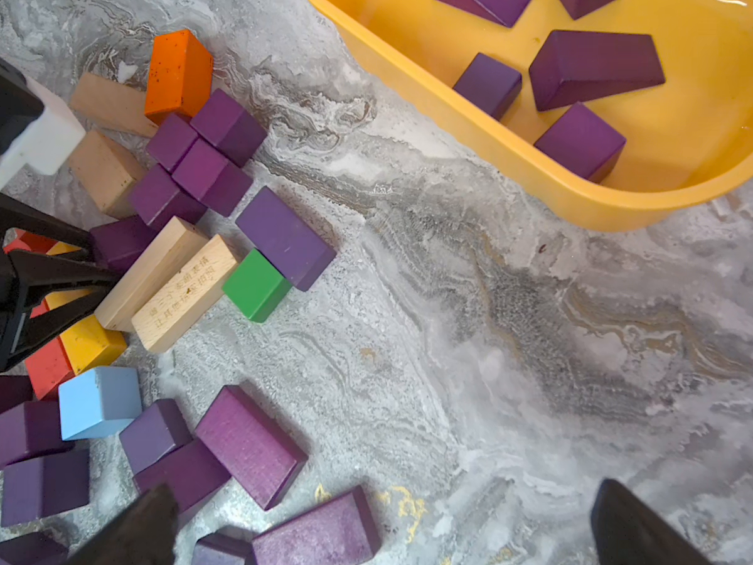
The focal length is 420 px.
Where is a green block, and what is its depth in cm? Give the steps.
Location: (258, 286)
Edges: (236, 268), (275, 306)
Apparent span = √((275 − 236)² + (306 − 268)²) = 54 px
Real span ≈ 3.2 cm
Depth = focal length × real span / apparent span = 420 × 3.2 / 54 = 24.9 cm
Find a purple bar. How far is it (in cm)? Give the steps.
Location: (261, 456)
Edges: (211, 403), (288, 485)
Apparent span = √((288 − 211)² + (485 − 403)²) = 112 px
Real span ≈ 6.0 cm
Depth = focal length × real span / apparent span = 420 × 6.0 / 112 = 22.5 cm
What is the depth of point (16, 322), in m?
0.21
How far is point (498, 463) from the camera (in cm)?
20.4
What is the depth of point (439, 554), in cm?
20.1
